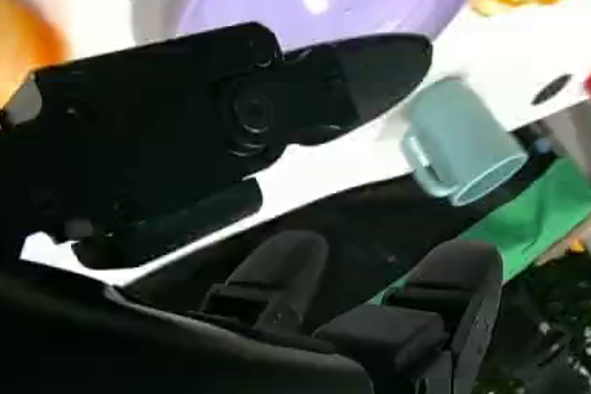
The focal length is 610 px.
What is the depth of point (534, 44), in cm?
58.4
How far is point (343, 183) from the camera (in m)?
0.622
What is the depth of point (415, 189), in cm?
109.6
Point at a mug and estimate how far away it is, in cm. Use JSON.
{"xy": [459, 152], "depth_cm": 51.7}
